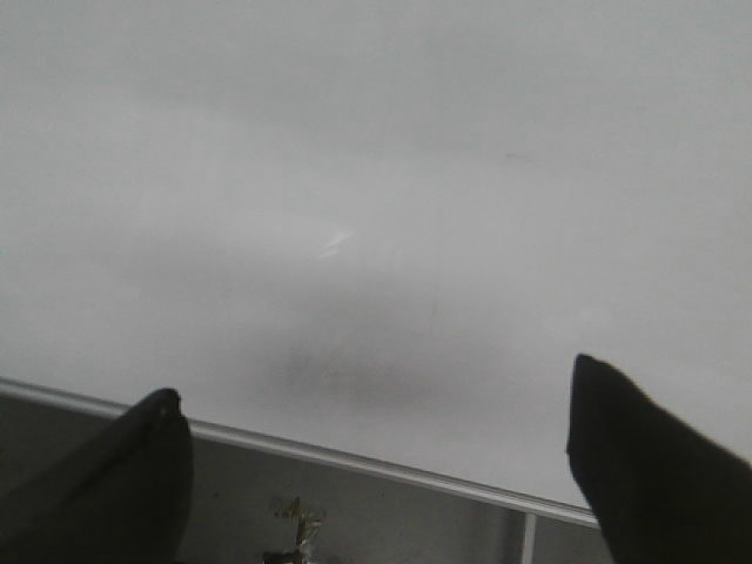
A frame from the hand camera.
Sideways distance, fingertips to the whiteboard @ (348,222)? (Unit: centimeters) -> Left: 1.7 cm
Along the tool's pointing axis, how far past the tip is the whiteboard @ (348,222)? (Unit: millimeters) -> About 188 mm
